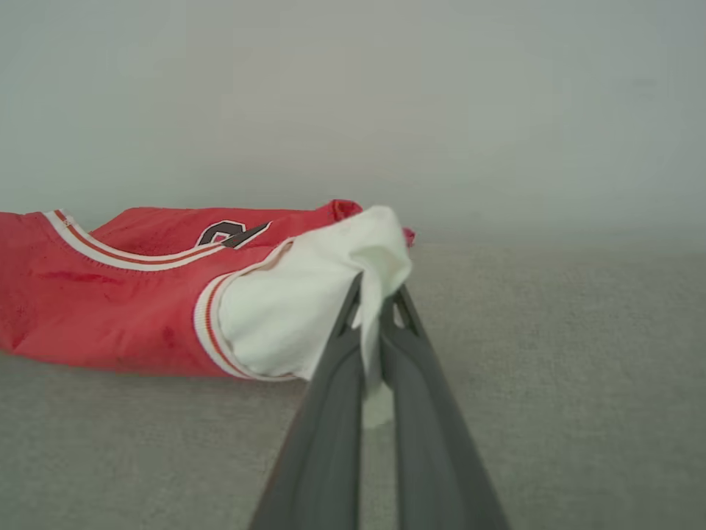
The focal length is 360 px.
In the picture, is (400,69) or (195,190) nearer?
(400,69)

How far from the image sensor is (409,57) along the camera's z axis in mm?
333

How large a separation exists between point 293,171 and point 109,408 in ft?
1.025

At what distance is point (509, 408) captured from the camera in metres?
0.194

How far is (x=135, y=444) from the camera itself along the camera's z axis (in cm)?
21.4

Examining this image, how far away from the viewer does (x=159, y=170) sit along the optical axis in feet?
1.631

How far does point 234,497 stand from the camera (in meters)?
0.184

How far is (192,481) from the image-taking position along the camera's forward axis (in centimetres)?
19.3

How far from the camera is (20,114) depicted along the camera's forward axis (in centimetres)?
48.2

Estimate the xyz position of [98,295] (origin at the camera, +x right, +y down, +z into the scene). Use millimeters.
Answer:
(-172, 20, 247)

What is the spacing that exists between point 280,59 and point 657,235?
47.1 centimetres

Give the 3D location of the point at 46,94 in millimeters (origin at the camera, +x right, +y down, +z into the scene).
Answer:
(-386, -214, 450)

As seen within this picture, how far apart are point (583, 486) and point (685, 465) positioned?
5.3 centimetres

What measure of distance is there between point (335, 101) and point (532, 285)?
0.269 metres

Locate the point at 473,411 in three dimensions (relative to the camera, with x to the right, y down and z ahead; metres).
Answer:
(0.067, 0.081, 0.196)

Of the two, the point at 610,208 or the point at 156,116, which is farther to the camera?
the point at 156,116

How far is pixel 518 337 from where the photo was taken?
22.7cm

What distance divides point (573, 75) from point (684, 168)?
0.535 feet

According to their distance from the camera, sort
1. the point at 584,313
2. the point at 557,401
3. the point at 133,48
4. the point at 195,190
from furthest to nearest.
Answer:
the point at 195,190, the point at 133,48, the point at 584,313, the point at 557,401

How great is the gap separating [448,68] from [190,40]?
10.40 inches

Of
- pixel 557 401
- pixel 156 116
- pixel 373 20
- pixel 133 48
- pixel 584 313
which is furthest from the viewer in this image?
pixel 156 116

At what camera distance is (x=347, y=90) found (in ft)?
1.207
